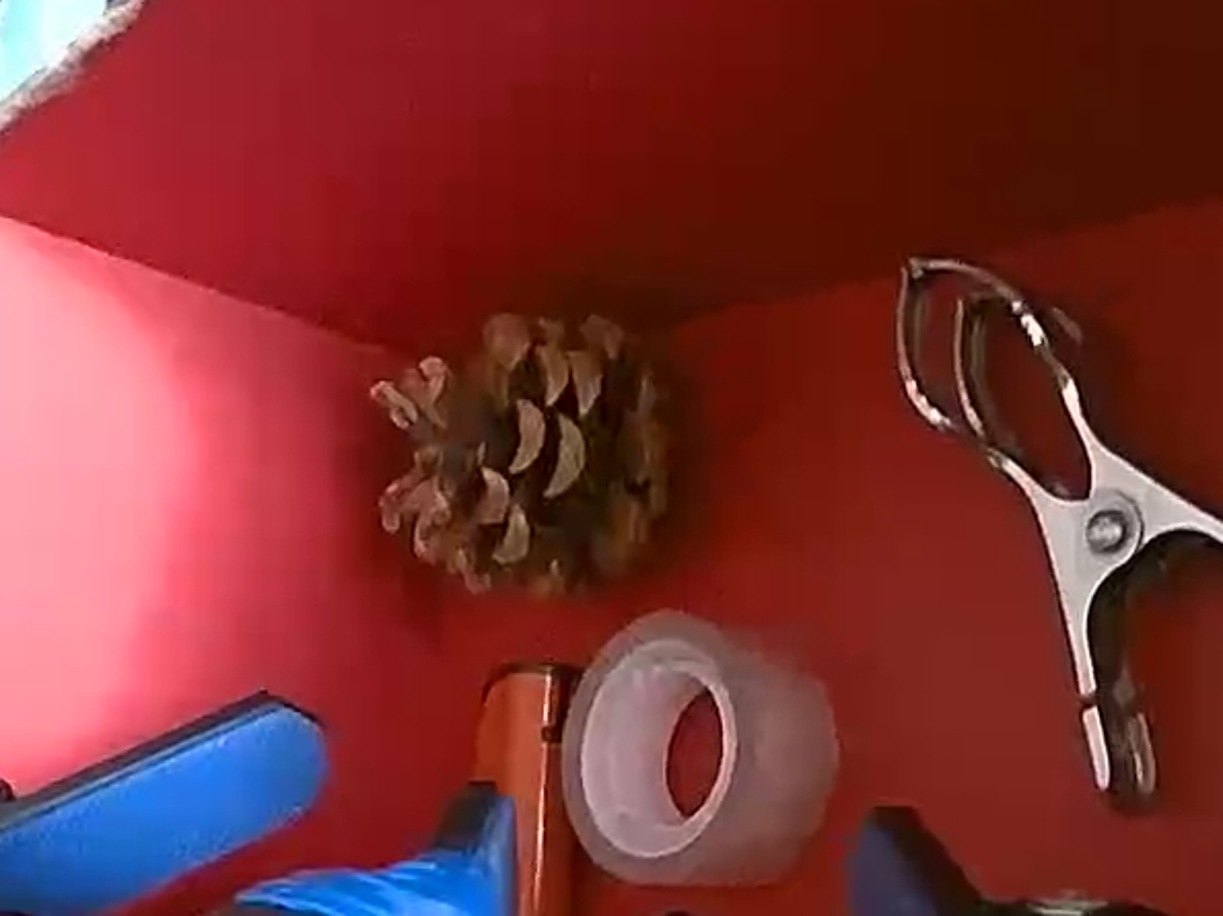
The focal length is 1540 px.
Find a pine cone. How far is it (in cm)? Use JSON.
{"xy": [542, 447], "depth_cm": 24.8}
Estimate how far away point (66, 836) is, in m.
0.174
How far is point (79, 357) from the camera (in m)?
0.259
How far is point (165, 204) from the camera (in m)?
0.242
